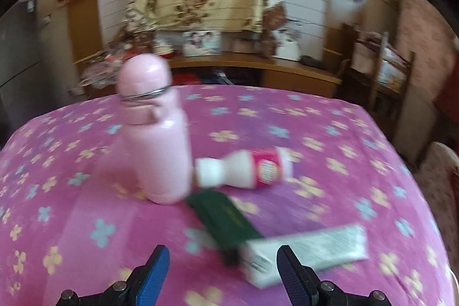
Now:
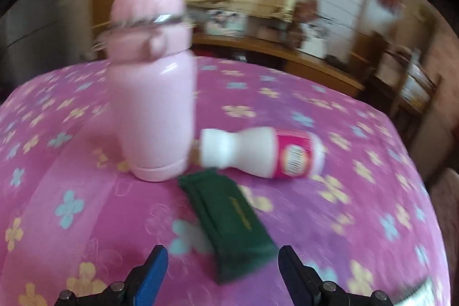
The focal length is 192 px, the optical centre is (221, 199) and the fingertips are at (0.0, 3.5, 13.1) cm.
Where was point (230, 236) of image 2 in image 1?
[229, 234]
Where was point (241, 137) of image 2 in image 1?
[226, 161]
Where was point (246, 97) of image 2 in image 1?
[228, 121]
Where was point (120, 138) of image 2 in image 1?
[136, 174]
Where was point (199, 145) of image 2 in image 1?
[196, 171]
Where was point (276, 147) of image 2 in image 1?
[253, 165]
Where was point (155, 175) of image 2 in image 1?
[167, 198]
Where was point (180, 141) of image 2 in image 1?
[182, 172]
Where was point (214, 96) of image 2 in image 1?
[201, 125]
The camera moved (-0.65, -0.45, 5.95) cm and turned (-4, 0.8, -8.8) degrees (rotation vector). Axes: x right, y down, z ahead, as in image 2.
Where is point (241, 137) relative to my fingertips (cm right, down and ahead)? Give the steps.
Same point in image 1: (226, 161)
Lens distortion: small
With the camera's turn undone = (226, 161) rotated by (4, -0.8, 8.8) degrees = (230, 148)
Parallax in x = 230 − 241 = -11 px
Pixels from centre = 230 − 221 = 9 px
Depth = (focal length × move right − pixels from centre × move ahead) ÷ parallax = (192 × (-0.65) − 9 × 5.95) ÷ (-11) = (-124.8 − 53.55) ÷ (-11) = -178.35 ÷ (-11) = 16.2 cm
Right of the camera ≈ 1.8 cm
Down from the camera ≈ -5.5 cm
From the fingertips = (right, down, depth) − fingertips = (1.8, -5.5, 16.2) − (0.0, 3.5, 13.1) = (1.8, -9.0, 3.1) cm
Between the fingers? no
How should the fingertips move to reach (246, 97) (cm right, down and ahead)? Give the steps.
Same point in image 1: (228, 121)
Lens distortion: too large to triangulate
Depth by eye ≈ 28.5 cm
Right of the camera ≈ 4.1 cm
Down from the camera ≈ -16.9 cm
From the fingertips = (right, down, depth) − fingertips = (4.1, -16.9, 28.5) − (0.0, 3.5, 13.1) = (4.1, -20.4, 15.4) cm
Between the fingers? no
